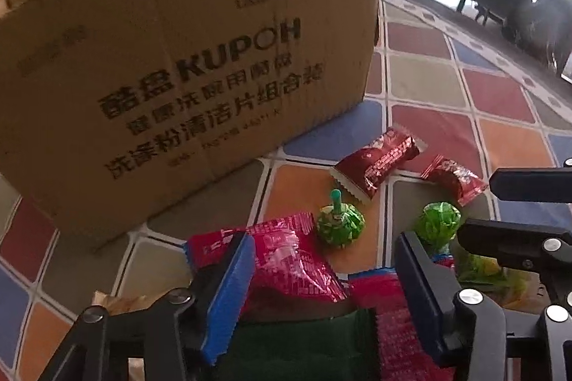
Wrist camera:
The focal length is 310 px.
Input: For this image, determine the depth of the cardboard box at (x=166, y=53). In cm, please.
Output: Somewhere near 11.0 cm.
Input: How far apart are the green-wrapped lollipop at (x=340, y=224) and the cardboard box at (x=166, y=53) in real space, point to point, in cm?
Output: It comes to 11.3 cm.
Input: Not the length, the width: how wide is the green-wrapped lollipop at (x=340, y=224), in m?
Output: It measures about 0.024 m.
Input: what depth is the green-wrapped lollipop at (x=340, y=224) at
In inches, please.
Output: The depth is 6.0 in.
